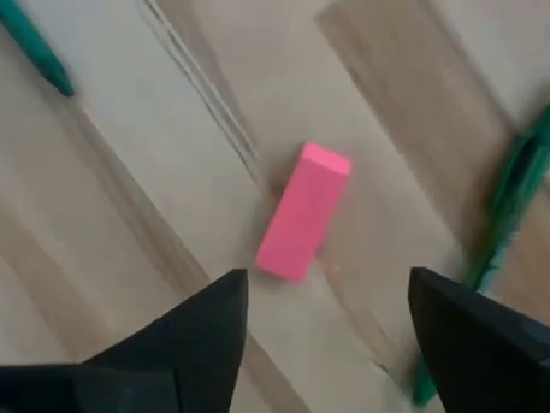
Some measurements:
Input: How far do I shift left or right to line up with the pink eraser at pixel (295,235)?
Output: 1.1 cm left.
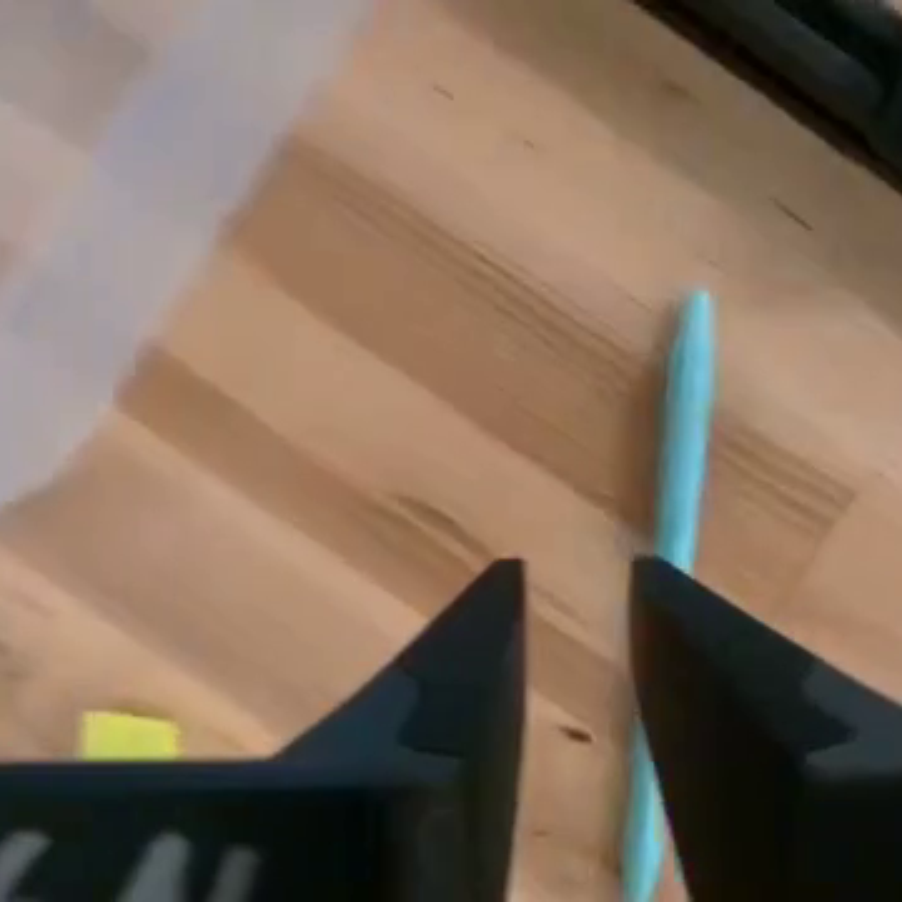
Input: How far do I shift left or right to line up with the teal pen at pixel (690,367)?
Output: 3.0 cm right.
